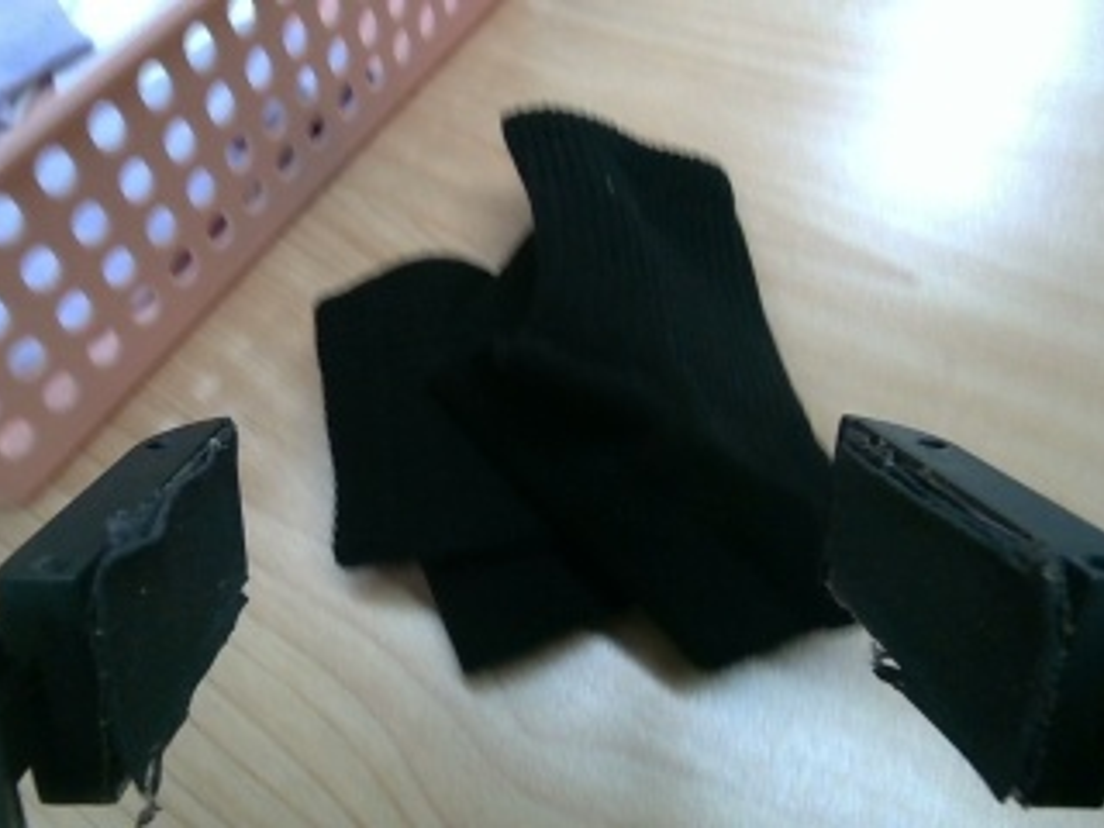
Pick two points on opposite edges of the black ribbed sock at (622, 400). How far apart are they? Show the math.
Real size ≈ 14.2 cm
Edge pixels: (522, 114), (715, 664)
Size in the image = √((715 − 522)² + (664 − 114)²) = 583 px
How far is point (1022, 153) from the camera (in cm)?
23.2
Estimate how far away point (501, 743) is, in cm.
16.1
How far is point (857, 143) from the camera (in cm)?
23.9
